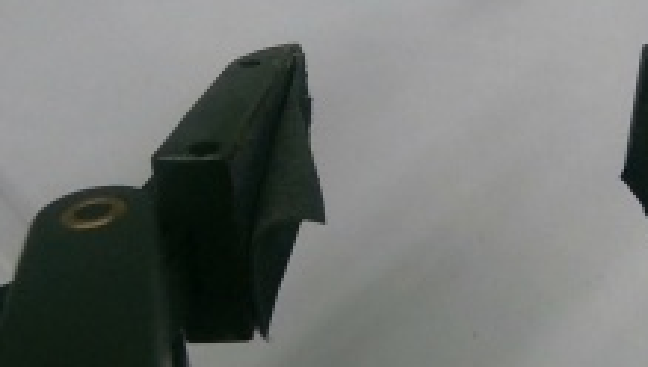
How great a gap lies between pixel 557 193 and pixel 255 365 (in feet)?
0.280

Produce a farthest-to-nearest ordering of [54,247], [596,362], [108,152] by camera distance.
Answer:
[108,152], [596,362], [54,247]

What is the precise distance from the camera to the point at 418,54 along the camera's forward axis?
177mm

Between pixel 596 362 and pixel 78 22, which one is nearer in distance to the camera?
pixel 596 362

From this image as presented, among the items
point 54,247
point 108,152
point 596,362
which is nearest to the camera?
point 54,247

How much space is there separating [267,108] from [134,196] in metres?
0.022

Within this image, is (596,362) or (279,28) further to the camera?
(279,28)

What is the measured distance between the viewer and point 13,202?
0.167 meters

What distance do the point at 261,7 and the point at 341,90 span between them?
34mm

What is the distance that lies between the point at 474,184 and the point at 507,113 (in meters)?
0.023

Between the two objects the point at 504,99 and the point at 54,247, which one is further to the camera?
the point at 504,99

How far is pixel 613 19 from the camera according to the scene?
7.02 inches

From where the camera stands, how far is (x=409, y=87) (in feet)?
0.570

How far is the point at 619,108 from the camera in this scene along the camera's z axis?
0.169 meters

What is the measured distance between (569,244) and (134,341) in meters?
0.124

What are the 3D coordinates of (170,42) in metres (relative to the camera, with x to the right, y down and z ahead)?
(-0.040, -0.038, 0.180)

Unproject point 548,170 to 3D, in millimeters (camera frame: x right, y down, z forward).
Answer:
(60, -3, 165)

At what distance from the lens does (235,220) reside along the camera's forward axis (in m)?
0.082

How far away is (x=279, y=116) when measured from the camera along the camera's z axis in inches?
3.90

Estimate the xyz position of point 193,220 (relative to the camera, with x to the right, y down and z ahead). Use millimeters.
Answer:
(-15, 4, 82)

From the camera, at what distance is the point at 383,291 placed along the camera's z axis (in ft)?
0.515

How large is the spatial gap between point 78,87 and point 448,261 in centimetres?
10.5

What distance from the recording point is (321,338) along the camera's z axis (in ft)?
0.506
